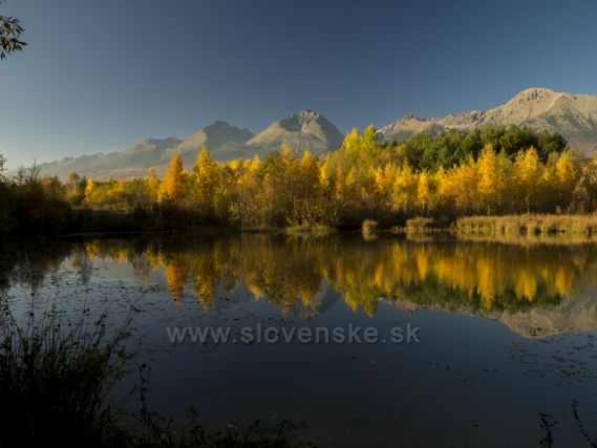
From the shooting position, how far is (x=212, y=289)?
17.1 meters

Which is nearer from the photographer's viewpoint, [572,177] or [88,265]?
[88,265]

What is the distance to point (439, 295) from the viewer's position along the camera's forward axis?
16218 millimetres

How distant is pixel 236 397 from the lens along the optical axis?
7433mm

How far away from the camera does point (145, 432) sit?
6038 millimetres

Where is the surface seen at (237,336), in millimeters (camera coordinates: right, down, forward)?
(-1610, 2967, 11131)

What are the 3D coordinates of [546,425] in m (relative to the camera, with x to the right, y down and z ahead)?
(3.81, 3.11, 6.55)

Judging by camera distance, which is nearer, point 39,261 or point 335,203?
point 39,261

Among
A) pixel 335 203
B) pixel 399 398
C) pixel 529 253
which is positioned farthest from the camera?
pixel 335 203

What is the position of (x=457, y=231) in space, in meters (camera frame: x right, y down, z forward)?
(20.11, 0.93, 53.48)

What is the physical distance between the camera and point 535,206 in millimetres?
66616

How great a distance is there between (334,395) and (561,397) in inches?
161

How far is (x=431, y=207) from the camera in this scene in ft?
211

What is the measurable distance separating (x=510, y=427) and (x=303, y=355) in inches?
179

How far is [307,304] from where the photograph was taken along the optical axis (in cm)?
1470

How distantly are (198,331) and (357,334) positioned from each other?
4327 mm

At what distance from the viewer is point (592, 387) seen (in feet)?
26.2

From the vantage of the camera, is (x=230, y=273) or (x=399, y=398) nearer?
(x=399, y=398)

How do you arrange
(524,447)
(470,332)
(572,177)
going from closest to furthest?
(524,447), (470,332), (572,177)

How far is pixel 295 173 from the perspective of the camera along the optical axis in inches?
2298

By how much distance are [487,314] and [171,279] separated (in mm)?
13171

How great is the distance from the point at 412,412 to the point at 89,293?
1349 centimetres

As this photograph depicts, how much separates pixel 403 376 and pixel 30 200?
45562mm
